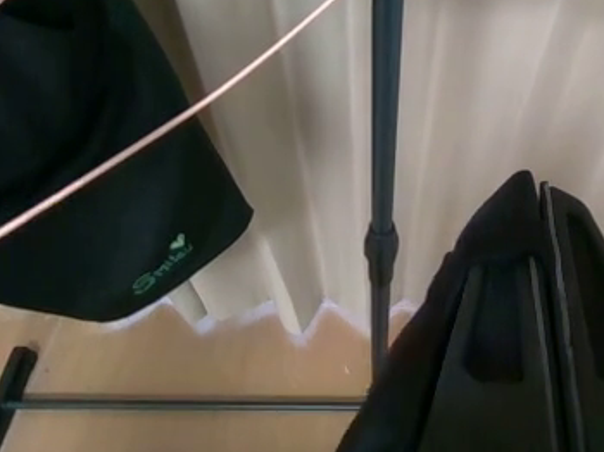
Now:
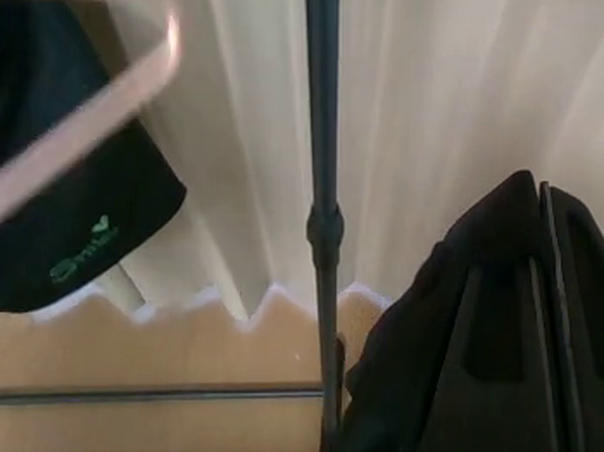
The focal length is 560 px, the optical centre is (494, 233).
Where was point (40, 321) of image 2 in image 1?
[116, 331]
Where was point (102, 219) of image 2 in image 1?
[179, 237]
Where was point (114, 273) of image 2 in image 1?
[184, 286]
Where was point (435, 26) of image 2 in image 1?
[484, 55]
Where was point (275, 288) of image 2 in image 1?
[327, 304]
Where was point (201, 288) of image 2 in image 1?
[259, 303]
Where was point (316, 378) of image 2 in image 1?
[365, 393]
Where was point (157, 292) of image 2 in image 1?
[218, 304]
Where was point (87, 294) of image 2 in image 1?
[158, 305]
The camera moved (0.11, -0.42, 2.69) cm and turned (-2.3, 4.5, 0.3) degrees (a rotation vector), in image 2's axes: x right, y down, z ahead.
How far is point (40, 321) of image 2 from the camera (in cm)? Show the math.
In image 1: (116, 331)
Lens distortion: too large to triangulate
Depth by eye ~ 116.5 cm
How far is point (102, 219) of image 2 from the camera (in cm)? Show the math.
In image 1: (179, 237)
Lens distortion: too large to triangulate
Depth by eye ~ 61.1 cm
